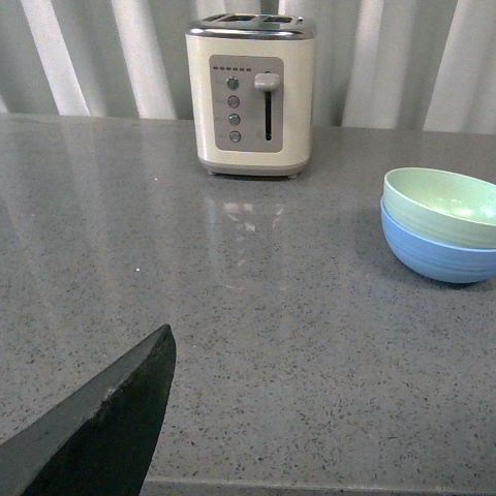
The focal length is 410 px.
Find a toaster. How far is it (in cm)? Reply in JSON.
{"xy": [250, 62], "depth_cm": 46.7}
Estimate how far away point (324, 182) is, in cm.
56.7
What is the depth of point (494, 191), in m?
0.405
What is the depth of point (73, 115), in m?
0.822
